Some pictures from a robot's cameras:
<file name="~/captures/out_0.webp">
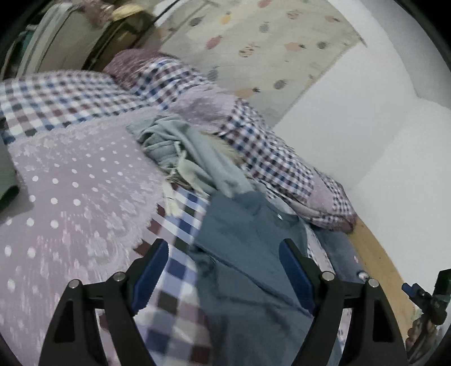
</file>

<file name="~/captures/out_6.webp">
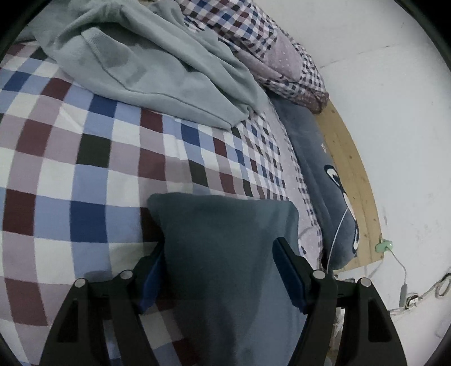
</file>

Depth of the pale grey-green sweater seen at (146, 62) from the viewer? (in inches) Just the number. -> 5.2
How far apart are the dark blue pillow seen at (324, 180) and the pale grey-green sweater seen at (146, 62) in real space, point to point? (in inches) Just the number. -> 31.7
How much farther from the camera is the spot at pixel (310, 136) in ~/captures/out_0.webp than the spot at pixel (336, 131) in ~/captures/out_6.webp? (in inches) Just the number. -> 12.0
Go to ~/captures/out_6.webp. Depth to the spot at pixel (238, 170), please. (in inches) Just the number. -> 9.5
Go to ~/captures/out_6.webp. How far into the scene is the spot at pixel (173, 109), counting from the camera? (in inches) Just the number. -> 6.3
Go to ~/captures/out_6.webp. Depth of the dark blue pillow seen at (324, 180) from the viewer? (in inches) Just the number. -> 27.8
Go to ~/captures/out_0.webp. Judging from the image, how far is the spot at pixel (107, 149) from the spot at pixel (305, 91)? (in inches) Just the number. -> 53.2
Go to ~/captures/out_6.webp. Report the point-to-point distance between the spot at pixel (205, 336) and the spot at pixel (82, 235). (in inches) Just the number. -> 3.8
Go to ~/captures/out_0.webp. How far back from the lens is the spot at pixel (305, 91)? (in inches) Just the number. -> 40.9
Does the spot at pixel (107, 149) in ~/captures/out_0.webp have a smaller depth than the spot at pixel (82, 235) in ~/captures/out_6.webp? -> no
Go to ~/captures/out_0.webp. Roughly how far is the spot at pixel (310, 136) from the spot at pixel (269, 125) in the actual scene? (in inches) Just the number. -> 14.7
